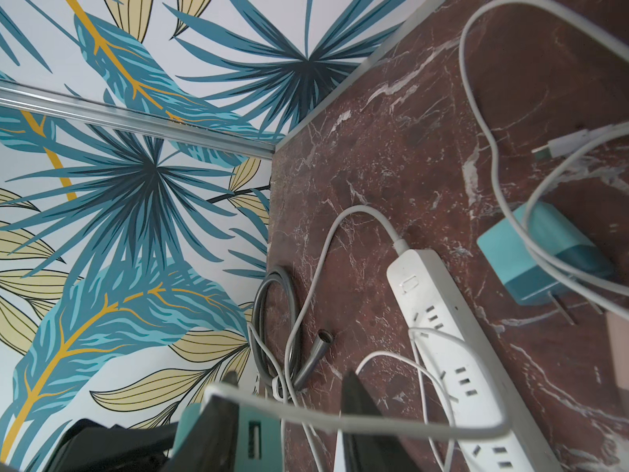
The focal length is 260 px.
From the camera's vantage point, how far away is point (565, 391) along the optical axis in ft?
0.554

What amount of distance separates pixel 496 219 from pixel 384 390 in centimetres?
18.6

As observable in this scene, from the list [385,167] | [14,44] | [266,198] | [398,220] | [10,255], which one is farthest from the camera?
[266,198]

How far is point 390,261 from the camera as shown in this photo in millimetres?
289

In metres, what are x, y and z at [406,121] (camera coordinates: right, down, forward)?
(0.093, -0.110, 0.283)

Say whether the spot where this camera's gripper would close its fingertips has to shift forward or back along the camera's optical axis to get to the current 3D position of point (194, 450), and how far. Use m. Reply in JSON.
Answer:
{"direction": "back", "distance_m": 0.035}

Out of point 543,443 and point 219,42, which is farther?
point 219,42

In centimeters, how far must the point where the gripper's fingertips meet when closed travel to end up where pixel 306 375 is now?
31.9

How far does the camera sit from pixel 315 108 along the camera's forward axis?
1.630 feet

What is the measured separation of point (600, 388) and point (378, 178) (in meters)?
0.220

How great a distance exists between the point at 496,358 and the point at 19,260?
71.8cm

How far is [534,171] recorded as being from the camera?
0.190 meters

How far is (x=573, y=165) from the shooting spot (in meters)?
0.174

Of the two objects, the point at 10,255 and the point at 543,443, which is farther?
the point at 10,255

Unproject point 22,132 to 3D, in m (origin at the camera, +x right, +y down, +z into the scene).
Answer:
(-0.561, -0.185, 0.447)

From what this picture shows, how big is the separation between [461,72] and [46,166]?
68.7 cm

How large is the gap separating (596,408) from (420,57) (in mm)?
280

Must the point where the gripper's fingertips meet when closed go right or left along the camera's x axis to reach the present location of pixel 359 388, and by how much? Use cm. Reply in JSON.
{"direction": "right", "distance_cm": 2.3}

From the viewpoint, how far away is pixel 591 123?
0.169 m

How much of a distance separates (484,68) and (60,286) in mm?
710

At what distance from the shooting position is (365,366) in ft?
1.014

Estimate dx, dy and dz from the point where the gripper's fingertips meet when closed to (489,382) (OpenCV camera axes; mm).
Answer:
(119, 37, 86)

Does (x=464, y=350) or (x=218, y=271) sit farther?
(x=218, y=271)

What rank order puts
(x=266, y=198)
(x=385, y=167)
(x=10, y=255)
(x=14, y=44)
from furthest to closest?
1. (x=266, y=198)
2. (x=10, y=255)
3. (x=14, y=44)
4. (x=385, y=167)

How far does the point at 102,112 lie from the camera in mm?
498

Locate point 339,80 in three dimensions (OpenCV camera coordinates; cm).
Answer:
(3.8, -23.1, 42.5)

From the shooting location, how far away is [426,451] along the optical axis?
0.239 m
